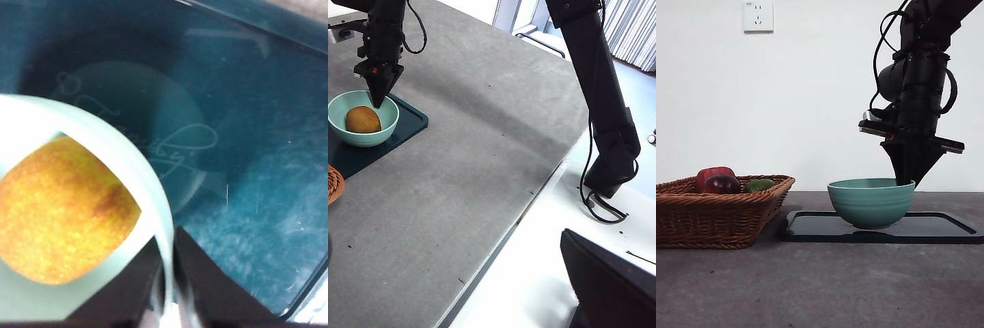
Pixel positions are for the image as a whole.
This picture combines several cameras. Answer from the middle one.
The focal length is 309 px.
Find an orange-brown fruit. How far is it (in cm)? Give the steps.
Pixel: (363, 120)
Edge pixels: (346, 119), (378, 119)
Apparent size = 378 - 346 = 32 px
Real size ≈ 5.7 cm
Distance from the camera = focal length · real size / apparent size = 309 · 5.7 / 32 = 55.0 cm
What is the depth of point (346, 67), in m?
0.75
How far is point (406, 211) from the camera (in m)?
0.48
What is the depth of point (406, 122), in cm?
63.2
